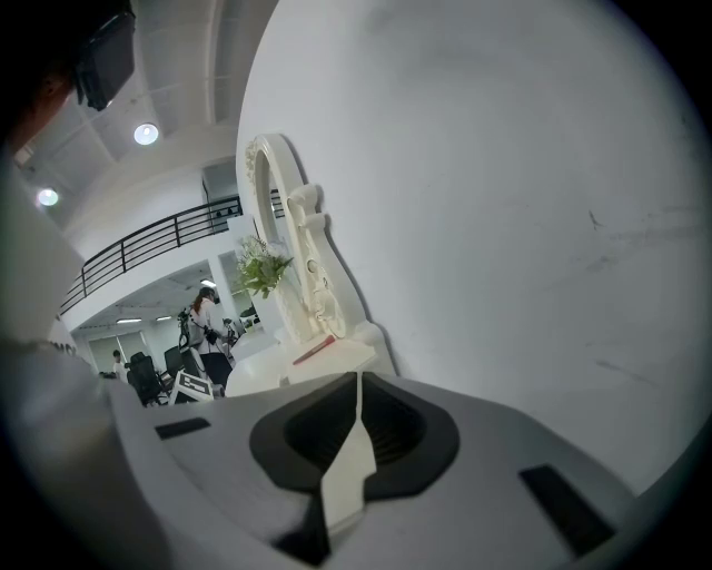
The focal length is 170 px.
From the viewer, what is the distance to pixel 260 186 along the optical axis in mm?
613

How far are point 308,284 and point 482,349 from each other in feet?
1.17

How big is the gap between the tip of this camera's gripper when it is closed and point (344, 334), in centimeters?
21.5

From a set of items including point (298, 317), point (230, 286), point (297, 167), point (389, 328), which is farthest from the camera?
point (230, 286)

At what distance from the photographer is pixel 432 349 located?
0.677 ft

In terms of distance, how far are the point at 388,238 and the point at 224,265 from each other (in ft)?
13.69

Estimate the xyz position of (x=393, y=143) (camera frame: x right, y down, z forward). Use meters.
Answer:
(0.038, -0.156, 0.147)

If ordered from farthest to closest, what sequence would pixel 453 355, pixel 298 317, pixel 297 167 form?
pixel 298 317, pixel 297 167, pixel 453 355

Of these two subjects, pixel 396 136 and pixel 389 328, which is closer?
pixel 396 136

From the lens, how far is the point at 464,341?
0.530 feet

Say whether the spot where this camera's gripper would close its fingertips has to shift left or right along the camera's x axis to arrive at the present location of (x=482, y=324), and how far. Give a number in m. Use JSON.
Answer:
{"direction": "right", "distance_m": 0.128}

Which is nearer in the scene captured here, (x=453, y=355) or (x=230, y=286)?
(x=453, y=355)

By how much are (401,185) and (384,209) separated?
0.127 feet

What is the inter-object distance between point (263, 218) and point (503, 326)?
0.90 metres

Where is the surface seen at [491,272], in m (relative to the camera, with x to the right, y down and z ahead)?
(0.113, -0.013, 0.120)

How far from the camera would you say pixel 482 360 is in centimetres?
14.8

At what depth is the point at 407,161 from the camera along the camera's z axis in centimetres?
14.5

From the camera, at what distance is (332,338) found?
1.292 feet

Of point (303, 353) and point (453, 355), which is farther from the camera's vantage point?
point (303, 353)

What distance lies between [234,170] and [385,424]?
230.29 inches

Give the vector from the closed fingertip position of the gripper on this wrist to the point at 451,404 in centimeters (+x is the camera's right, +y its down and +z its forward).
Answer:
(5.0, 0.1, -4.5)

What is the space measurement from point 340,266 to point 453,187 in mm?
226

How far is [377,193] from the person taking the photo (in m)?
0.20

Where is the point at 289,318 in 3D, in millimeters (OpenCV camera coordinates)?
(-191, 90, 445)

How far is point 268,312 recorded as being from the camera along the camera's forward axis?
4.745 ft

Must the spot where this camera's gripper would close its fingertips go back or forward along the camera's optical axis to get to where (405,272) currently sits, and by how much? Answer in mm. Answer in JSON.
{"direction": "forward", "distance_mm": 98}

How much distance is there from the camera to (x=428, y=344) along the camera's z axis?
0.21m
